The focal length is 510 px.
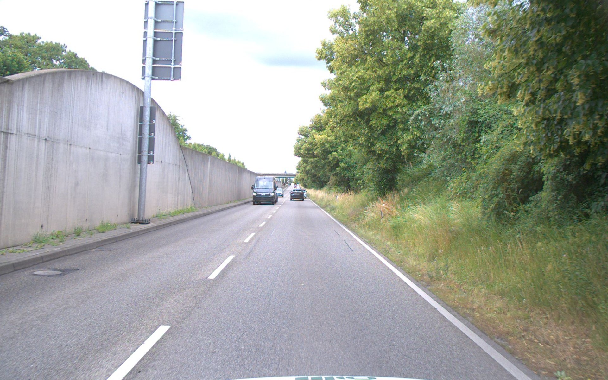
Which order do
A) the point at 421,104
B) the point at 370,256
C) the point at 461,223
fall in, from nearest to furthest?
the point at 461,223 < the point at 370,256 < the point at 421,104

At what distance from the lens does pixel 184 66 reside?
18.8 meters

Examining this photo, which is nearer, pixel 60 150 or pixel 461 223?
pixel 461 223

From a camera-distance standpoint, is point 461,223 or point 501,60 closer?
point 501,60

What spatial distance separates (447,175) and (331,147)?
2363cm

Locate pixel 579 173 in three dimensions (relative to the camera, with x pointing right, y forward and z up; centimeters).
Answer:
(490, 928, 24)

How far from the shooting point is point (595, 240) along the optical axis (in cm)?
718

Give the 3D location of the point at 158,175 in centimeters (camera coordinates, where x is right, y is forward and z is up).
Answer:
(-635, 2158, 45)

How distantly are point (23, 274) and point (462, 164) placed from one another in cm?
1271

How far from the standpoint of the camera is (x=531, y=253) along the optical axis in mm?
8483

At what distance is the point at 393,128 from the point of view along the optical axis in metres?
21.8

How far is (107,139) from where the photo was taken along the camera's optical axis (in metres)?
15.7

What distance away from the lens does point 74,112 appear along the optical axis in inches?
525

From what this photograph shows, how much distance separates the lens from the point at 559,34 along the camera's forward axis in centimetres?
465

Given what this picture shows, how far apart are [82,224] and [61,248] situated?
10.1 feet

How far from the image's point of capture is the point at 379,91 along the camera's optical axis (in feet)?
71.6

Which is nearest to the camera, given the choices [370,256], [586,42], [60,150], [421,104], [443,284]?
[586,42]

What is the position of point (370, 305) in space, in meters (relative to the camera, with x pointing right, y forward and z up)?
(0.83, 6.89, -1.52)

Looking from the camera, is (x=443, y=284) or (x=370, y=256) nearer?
(x=443, y=284)

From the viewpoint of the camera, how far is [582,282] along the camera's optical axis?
6217 millimetres

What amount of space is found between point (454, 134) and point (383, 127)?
5.70 m

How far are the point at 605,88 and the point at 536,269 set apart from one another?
320 centimetres

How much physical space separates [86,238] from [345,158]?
2873cm
